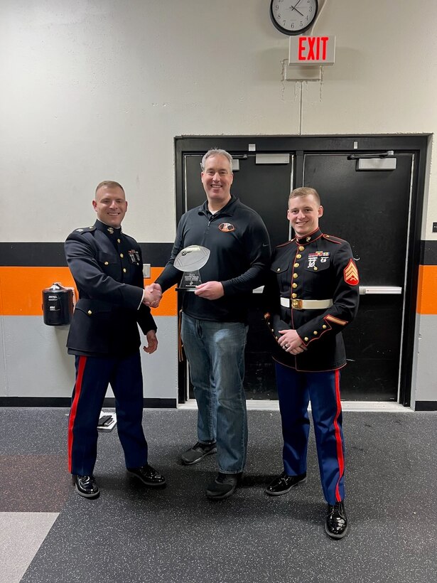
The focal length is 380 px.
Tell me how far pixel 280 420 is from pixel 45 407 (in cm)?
186

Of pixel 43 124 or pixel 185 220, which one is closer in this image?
pixel 185 220

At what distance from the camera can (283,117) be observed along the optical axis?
8.96 ft

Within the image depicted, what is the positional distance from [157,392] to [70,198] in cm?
164

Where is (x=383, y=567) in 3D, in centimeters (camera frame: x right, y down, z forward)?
(67, 112, 154)

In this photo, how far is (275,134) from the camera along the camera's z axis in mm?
2756

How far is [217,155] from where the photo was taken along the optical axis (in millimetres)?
1877

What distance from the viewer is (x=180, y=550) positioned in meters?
1.62

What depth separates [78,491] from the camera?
197 cm

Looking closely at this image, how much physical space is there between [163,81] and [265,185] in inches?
41.2

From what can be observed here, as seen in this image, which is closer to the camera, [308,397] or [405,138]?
[308,397]

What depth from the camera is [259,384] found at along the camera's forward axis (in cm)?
313

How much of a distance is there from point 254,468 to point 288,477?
265 mm

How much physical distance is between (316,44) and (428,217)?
4.76ft

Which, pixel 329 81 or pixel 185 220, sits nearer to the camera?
pixel 185 220

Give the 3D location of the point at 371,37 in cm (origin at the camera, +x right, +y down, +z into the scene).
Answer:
(107, -177, 264)

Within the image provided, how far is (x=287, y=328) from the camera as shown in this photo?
179cm

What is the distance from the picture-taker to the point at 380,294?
300cm

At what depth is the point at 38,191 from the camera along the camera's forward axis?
2.87m

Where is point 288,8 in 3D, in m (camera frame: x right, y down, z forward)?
(0.48, -1.94, 2.60)

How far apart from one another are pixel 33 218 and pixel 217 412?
2.05 meters
